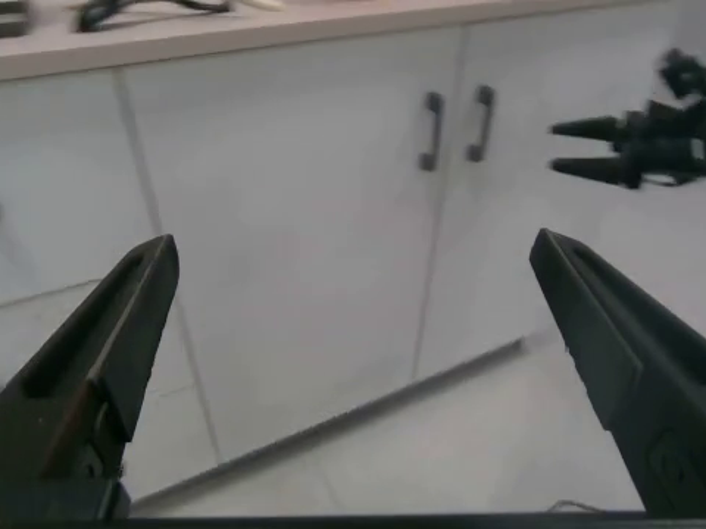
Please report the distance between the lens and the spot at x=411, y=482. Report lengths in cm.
It's about 90.9 centimeters away.
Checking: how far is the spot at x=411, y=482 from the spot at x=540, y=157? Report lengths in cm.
About 62.3 centimeters.
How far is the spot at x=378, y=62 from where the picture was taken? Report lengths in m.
That's 0.550 meters.
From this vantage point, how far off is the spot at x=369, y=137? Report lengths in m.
Approximately 0.602 meters.
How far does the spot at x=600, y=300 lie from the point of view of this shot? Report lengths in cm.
Maybe 10.0 centimeters.
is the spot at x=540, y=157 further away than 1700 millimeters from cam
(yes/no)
no
